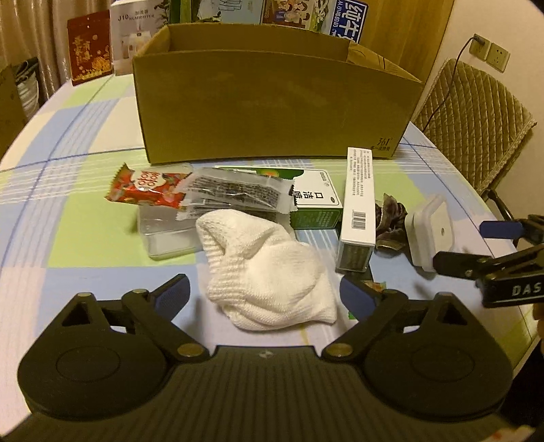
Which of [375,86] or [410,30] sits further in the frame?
[410,30]

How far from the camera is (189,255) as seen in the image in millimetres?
199

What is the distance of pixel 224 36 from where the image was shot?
0.333 metres

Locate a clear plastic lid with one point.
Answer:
(163, 234)

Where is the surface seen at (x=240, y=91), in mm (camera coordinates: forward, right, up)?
(222, -23, 118)

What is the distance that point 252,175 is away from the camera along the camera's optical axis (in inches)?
7.57

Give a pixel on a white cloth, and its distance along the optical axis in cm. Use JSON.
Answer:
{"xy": [268, 265], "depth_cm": 15.3}

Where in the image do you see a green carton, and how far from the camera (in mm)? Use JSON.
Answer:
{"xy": [313, 203], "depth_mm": 215}

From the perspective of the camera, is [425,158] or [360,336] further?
[425,158]

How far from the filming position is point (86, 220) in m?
0.204

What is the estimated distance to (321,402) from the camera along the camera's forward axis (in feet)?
0.139

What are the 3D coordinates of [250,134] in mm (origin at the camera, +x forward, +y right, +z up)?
(265, -16, 87)

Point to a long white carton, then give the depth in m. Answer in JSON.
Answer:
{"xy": [358, 207], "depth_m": 0.191}

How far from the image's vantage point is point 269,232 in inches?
6.27

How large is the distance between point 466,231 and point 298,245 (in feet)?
0.874

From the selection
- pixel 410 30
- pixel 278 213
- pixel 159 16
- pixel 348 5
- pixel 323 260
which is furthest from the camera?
pixel 410 30

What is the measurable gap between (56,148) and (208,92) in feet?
0.854

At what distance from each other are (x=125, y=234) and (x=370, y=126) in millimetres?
299

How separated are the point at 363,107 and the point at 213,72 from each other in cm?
17.1

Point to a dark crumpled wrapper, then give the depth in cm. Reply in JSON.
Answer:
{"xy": [391, 218], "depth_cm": 21.2}

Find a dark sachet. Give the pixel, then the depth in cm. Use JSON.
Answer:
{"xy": [234, 194], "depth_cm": 17.4}

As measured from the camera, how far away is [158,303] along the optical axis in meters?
0.096

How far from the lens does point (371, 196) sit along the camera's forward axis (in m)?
0.198
